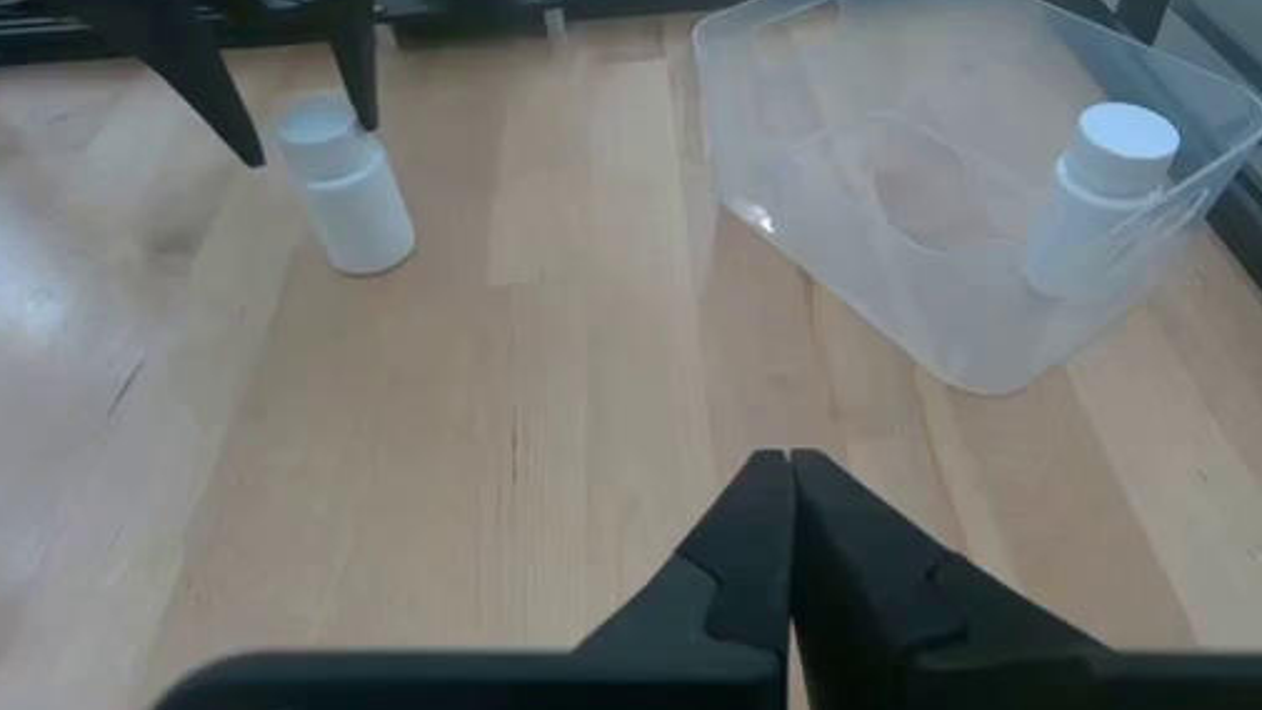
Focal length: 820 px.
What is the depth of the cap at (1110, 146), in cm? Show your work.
Real size ≈ 3.4 cm
Endpoints: (1076, 134), (1168, 167)
Size in pixels = sqrt((1168 - 1076)^2 + (167 - 134)^2) = 98 px
Distance from the camera = focal length * real size / size in pixels = 820 * 3.4 / 98 = 28.4 cm
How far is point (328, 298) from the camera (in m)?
0.367
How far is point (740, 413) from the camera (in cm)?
31.5
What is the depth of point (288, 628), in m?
0.263
